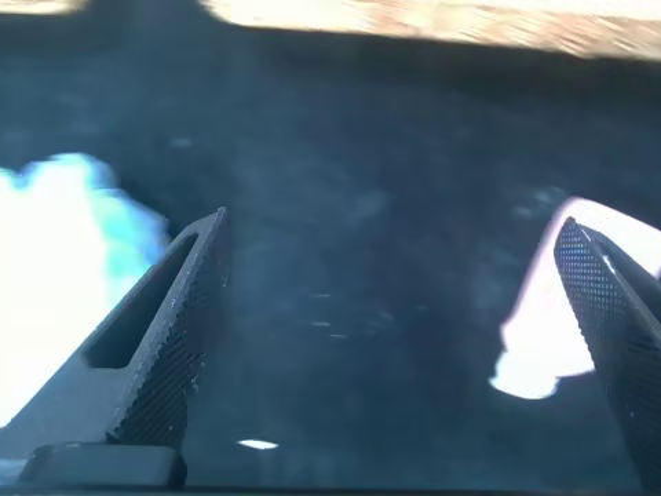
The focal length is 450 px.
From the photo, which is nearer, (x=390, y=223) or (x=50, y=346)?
(x=50, y=346)

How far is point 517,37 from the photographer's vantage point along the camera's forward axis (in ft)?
0.737

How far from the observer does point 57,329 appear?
22.0cm

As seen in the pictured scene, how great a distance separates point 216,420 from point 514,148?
0.255 metres

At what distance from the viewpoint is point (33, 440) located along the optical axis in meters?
0.064

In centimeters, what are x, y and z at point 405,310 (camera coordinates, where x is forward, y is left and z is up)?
(26.8, -4.6, -3.8)

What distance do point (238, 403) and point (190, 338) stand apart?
0.226 meters

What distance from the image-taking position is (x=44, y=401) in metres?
0.070

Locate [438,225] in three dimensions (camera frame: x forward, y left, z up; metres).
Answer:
(0.258, -0.064, 0.013)

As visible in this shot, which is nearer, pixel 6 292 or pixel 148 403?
pixel 148 403

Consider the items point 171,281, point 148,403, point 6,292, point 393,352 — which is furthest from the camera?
point 393,352

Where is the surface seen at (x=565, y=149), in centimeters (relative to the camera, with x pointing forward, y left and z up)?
(23.7, -12.9, 5.4)

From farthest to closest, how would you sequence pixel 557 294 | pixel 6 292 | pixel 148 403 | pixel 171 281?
pixel 557 294 > pixel 6 292 > pixel 171 281 > pixel 148 403

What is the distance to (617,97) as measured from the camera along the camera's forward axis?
22.8 cm

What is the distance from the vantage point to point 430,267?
262mm

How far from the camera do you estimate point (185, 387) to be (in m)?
0.090

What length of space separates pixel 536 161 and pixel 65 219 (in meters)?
0.249

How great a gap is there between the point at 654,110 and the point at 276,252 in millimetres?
227

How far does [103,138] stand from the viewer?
0.977 feet

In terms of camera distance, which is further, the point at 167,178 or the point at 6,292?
the point at 167,178

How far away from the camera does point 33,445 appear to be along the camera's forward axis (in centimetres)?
6.4

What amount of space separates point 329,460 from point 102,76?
0.286m

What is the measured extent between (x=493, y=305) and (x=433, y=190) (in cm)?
7.6
